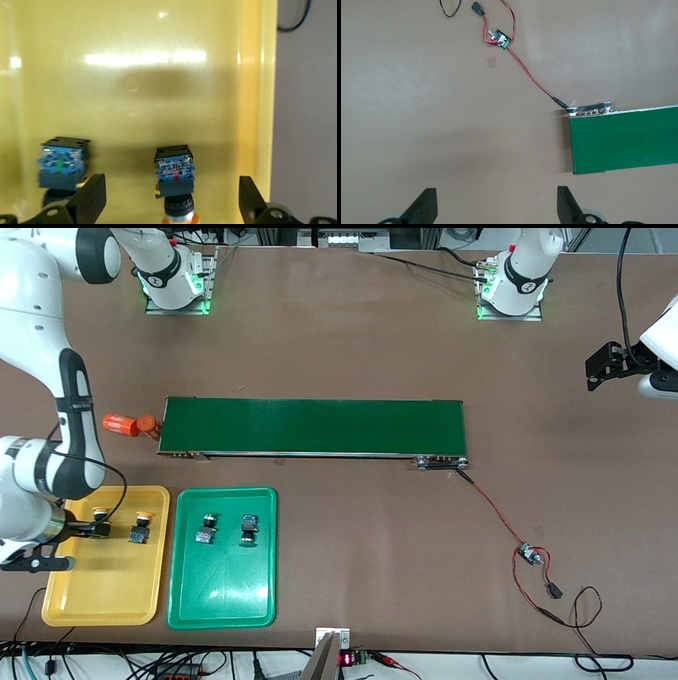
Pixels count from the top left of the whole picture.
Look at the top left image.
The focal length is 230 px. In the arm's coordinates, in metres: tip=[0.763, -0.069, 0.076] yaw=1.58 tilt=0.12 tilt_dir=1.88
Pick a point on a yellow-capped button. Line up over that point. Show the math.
Yellow-capped button: pixel (174, 177)
Where the gripper would land: (171, 160)
Offset right in the image: about 0.003 m
Offset up in the image: about -0.015 m
Image right, in the arm's axes = (cos(yaw), sin(yaw)) = (cos(1.58), sin(1.58)) = (-0.009, 1.000)
Image up, in the arm's axes = (-sin(yaw), cos(yaw)) = (-1.000, -0.009)
Move = offset right * image right + offset up * image up = 0.003 * (-0.009, 1.000) + (-0.015) * (-1.000, -0.009) = (0.015, 0.003) m
Goal = tip + move = (0.763, -0.069) + (0.015, 0.003) = (0.778, -0.066) m
Distance to move = sqrt(0.015^2 + 0.003^2) = 0.015 m
Lined up before moving (within 0.02 m)? 0.015 < 0.02, so yes
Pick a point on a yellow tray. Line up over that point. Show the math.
Yellow tray: pixel (175, 28)
Where the gripper would land: (171, 160)
Offset right in the image: about 0.008 m
Offset up in the image: about 0.123 m
Image right, in the arm's axes = (cos(yaw), sin(yaw)) = (cos(1.58), sin(1.58)) = (-0.009, 1.000)
Image up, in the arm's axes = (-sin(yaw), cos(yaw)) = (-1.000, -0.009)
Move = offset right * image right + offset up * image up = 0.008 * (-0.009, 1.000) + 0.123 * (-1.000, -0.009) = (-0.123, 0.007) m
Goal = tip + move = (0.763, -0.069) + (-0.123, 0.007) = (0.640, -0.062) m
Distance to move = sqrt((-0.123)^2 + 0.007^2) = 0.123 m
Lined up before moving (within 0.02 m)? 0.123 >= 0.02, so no
